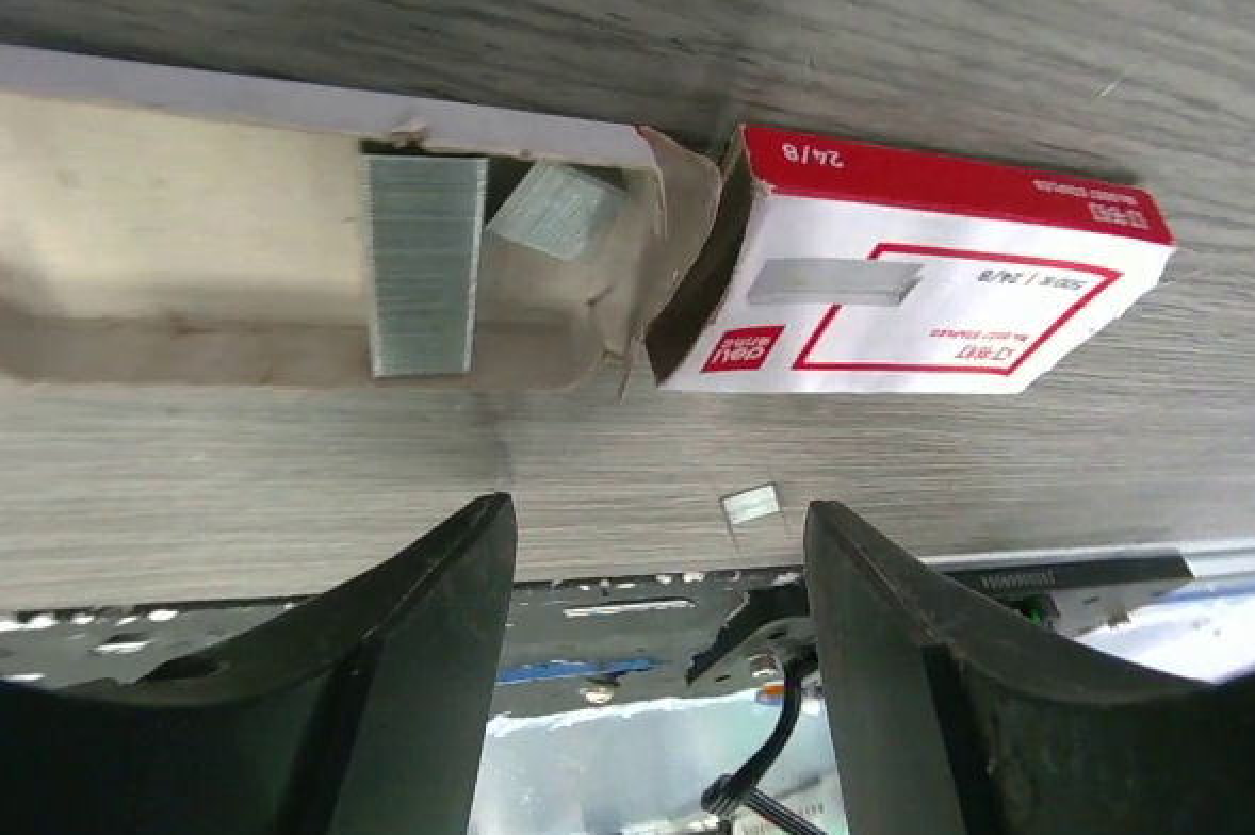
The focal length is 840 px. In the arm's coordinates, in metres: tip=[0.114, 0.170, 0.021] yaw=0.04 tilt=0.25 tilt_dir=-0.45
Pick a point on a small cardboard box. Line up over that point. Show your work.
Small cardboard box: at (864, 267)
Spot straight below the gripper: (641, 445)
Gap right in the picture ≈ 0.029 m
Gap up in the picture ≈ 0.053 m
Picture right, in the arm's axes = (cos(yaw), sin(yaw)) = (cos(0.04), sin(0.04)) = (0.999, 0.040)
Picture up, in the arm's axes = (-sin(yaw), cos(yaw)) = (-0.040, 0.999)
Move = gap right * picture right + gap up * picture up = 0.029 * (0.999, 0.040) + 0.053 * (-0.040, 0.999) = (0.027, 0.054) m
New position = tip + move = (0.114, 0.170) + (0.027, 0.054) = (0.141, 0.224) m
Distance to move = sqrt(0.027^2 + 0.054^2) = 0.060 m
Lined up before moving (within 0.02 m)? 0.060 >= 0.02, so no
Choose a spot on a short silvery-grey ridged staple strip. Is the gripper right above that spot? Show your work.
Short silvery-grey ridged staple strip: at (422, 201)
Spot straight below the gripper: (641, 445)
Gap right in the picture ≈ -0.023 m
Gap up in the picture ≈ 0.074 m
Picture right, in the arm's axes = (cos(yaw), sin(yaw)) = (cos(0.04), sin(0.04)) = (0.999, 0.040)
Picture up, in the arm's axes = (-sin(yaw), cos(yaw)) = (-0.040, 0.999)
Move = gap right * picture right + gap up * picture up = -0.023 * (0.999, 0.040) + 0.074 * (-0.040, 0.999) = (-0.026, 0.073) m
New position = tip + move = (0.114, 0.170) + (-0.026, 0.073) = (0.088, 0.243) m
Distance to move = sqrt((-0.026)^2 + 0.073^2) = 0.077 m
Lined up (within 0.02 m)? 0.077 >= 0.02, so no
